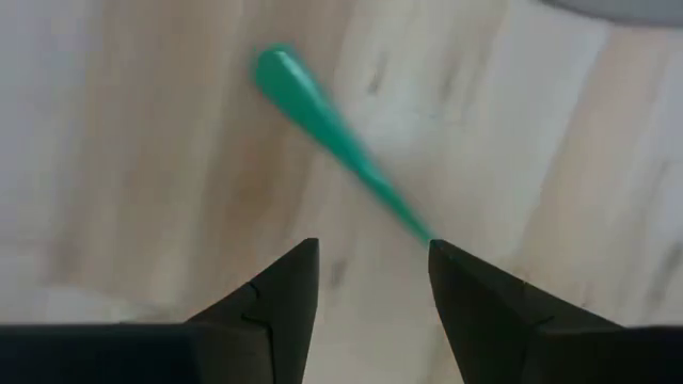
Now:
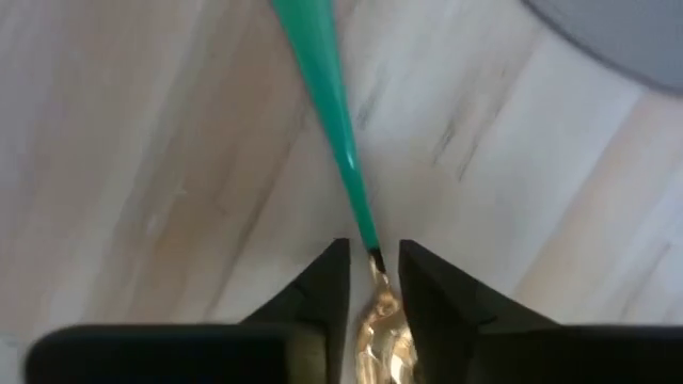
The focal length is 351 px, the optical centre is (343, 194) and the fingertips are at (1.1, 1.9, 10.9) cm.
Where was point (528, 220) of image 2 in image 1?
[526, 158]
